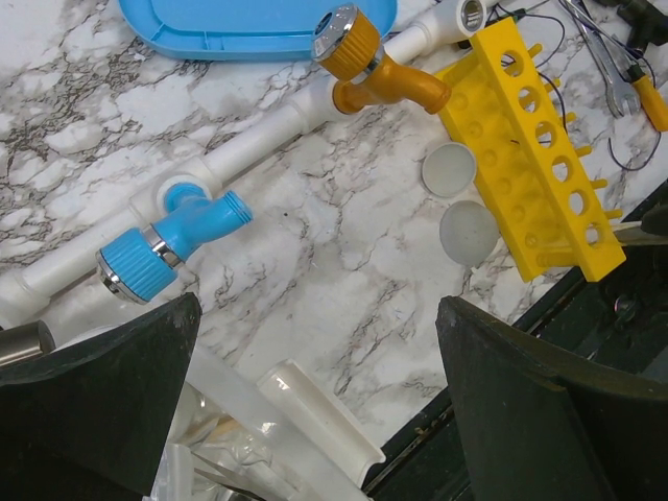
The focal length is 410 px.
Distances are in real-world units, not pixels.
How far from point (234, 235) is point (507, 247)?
278mm

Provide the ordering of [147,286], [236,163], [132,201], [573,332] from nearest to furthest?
1. [147,286]
2. [132,201]
3. [236,163]
4. [573,332]

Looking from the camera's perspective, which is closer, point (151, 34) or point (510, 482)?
point (510, 482)

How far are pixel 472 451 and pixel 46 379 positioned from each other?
10.4cm

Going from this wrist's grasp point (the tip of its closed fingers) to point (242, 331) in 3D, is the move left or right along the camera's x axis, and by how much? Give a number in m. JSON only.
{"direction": "left", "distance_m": 0.073}

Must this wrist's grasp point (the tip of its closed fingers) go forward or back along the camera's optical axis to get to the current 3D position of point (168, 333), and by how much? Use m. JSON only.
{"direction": "back", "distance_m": 0.027}

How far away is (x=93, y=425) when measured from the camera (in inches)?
3.29

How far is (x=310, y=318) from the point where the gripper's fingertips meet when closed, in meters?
0.218

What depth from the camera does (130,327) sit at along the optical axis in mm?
109

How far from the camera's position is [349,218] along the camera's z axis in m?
0.378

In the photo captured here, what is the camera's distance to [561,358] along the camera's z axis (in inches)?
3.40

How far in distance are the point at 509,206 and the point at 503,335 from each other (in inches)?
13.67

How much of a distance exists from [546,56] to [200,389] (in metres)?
0.495

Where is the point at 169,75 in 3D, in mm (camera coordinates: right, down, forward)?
(-140, -150, 339)

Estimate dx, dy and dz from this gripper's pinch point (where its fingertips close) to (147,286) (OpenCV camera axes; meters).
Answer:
(-0.094, -0.002, 0.067)

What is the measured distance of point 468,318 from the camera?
11.6cm

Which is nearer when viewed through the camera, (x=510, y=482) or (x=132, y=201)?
(x=510, y=482)

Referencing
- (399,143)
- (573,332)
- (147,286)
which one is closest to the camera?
(147,286)

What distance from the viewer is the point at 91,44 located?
32.3 centimetres

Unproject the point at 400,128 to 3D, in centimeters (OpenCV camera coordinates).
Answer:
(6.2, -12.3, 39.8)

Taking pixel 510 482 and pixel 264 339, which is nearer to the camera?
pixel 510 482

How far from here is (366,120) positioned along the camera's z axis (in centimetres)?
38.8

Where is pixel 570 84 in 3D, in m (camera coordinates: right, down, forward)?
(0.267, -0.196, 0.463)

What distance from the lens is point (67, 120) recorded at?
1.033 feet

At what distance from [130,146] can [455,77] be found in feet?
0.981

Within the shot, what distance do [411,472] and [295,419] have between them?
225 millimetres

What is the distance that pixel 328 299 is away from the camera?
0.369m
